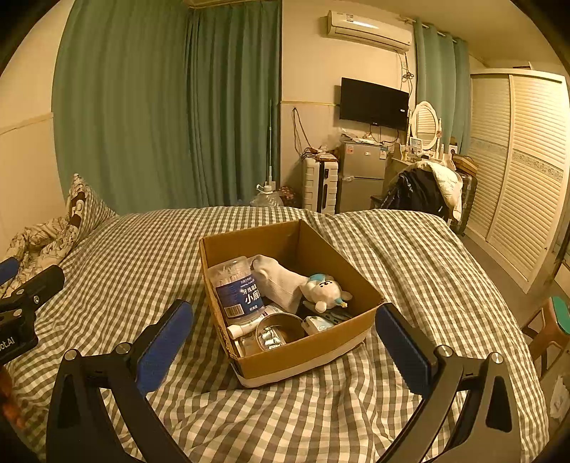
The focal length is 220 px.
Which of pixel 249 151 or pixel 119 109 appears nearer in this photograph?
pixel 119 109

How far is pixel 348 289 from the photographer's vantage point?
29.6cm

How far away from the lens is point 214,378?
0.232m

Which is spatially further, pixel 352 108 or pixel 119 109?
pixel 352 108

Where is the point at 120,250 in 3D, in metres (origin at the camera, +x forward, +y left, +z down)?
(0.463, 0.432, 0.029)

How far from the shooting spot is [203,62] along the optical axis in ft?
5.083

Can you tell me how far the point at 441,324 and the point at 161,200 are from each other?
1.762 meters

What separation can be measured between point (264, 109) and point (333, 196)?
3.564 feet

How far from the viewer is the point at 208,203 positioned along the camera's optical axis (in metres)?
2.280

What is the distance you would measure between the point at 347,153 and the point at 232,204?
128.7 cm

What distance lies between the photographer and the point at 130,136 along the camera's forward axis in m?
1.000

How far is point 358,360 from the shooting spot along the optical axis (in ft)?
0.843

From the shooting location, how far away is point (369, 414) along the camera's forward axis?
0.178 metres

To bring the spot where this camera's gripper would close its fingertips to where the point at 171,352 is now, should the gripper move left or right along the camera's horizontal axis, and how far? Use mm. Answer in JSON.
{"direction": "left", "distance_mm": 50}

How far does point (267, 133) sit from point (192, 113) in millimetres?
787

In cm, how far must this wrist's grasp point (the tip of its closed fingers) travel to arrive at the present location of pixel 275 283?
20.3

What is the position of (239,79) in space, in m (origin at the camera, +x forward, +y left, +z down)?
(1.672, 0.430, -1.534)

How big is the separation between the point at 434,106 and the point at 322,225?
226.2 cm

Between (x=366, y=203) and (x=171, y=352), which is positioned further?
(x=366, y=203)

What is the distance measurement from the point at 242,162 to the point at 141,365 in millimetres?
2210

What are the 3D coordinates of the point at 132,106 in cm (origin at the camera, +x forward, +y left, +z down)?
(93.3, 94.9, -82.8)

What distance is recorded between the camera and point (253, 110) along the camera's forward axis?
6.168ft

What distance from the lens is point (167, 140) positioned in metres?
1.477

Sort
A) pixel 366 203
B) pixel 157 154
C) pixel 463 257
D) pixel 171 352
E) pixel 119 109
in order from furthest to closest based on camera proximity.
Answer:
pixel 366 203 > pixel 157 154 > pixel 119 109 > pixel 463 257 > pixel 171 352

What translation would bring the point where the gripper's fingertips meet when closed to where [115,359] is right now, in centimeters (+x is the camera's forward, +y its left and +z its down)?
(-7.7, 6.2, 0.6)

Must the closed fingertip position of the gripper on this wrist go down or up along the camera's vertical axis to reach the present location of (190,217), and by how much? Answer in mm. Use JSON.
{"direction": "up", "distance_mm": 100}

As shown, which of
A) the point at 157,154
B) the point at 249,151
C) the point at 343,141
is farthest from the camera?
the point at 249,151
